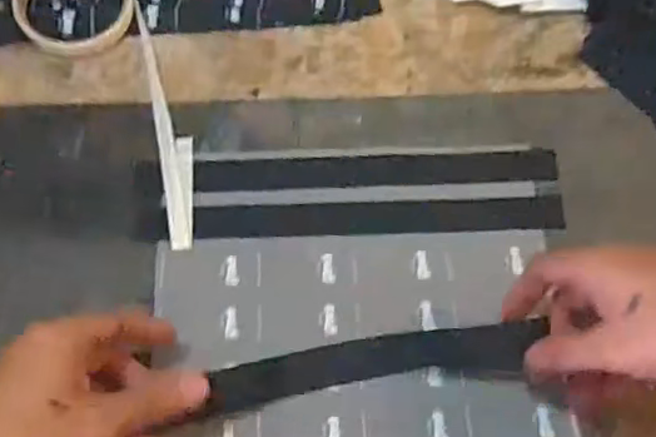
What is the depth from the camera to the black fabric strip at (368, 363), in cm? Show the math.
Opposite edges: (206, 380), (546, 335)
Physical size across the line of sight ~ 21.2 cm
Size in the image = sqrt((546 - 206)**2 + (380 - 335)**2) = 343 px
Focal length ~ 730 px
Distance = focal length * physical size / size in the image = 730 * 21.2 / 343 = 45.1 cm
